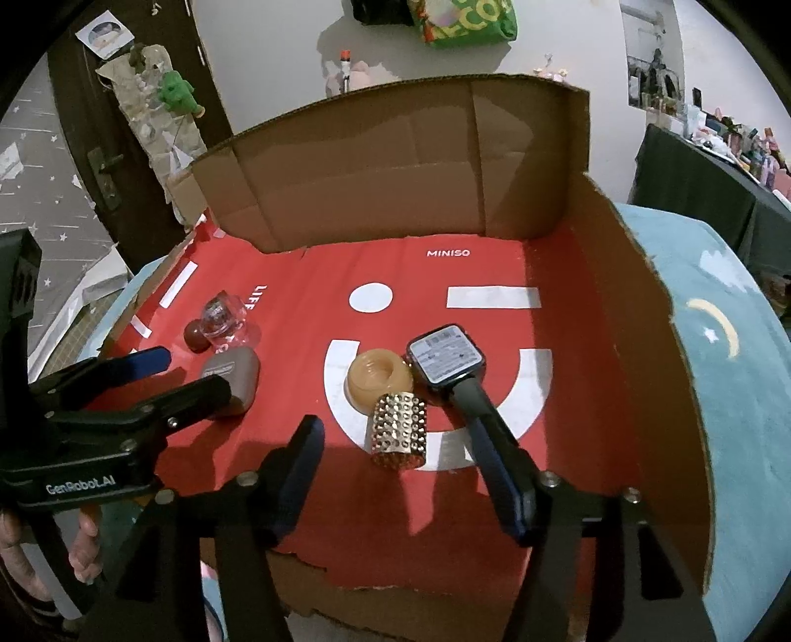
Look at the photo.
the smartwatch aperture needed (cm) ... 3
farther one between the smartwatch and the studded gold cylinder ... smartwatch
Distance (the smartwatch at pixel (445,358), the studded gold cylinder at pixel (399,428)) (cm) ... 4
